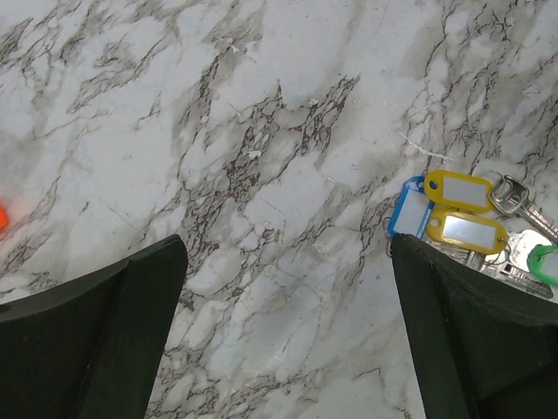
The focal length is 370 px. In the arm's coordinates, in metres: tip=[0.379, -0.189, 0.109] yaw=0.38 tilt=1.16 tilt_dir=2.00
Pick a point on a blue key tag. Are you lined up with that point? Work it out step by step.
Blue key tag: pixel (411, 214)
Going straight down, the gripper lands at: (312, 265)
Error right in the image ~ 0.063 m
Error up in the image ~ 0.030 m
Image right, in the arm's axes = (cos(yaw), sin(yaw)) = (cos(0.38), sin(0.38)) = (0.929, 0.371)
Image up, in the arm's axes = (-sin(yaw), cos(yaw)) = (-0.371, 0.929)
Move = error right * image right + error up * image up = 0.063 * (0.929, 0.371) + 0.030 * (-0.371, 0.929) = (0.047, 0.051) m
New position = tip + move = (0.379, -0.189) + (0.047, 0.051) = (0.426, -0.138) m
Distance to move = sqrt(0.047**2 + 0.051**2) = 0.069 m
Lined up (within 0.02 m)? 0.069 >= 0.02, so no
